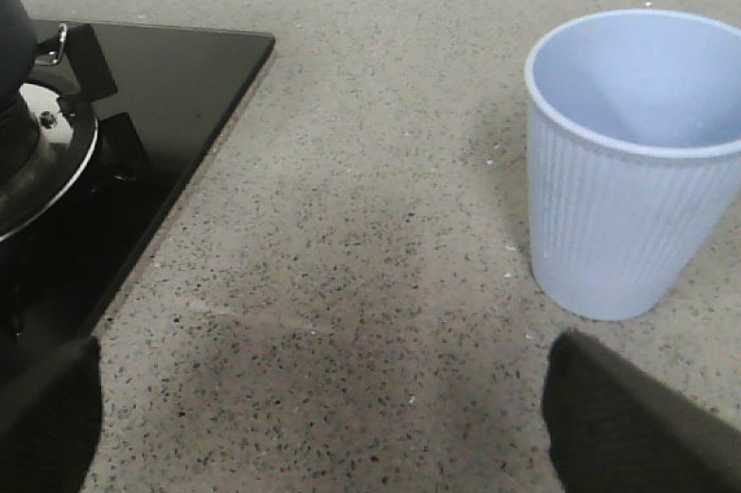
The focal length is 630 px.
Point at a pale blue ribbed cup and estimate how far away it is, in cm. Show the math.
Pixel: (635, 87)
Opposite edges: (632, 9), (632, 316)
Size in the image = 316 - 9 = 307 px
Actual size ~ 12.3 cm
Distance = focal length * actual size / size in the image = 630 * 12.3 / 307 = 25.2 cm
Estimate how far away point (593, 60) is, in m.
0.249
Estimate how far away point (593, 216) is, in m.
0.221
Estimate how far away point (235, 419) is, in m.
0.261
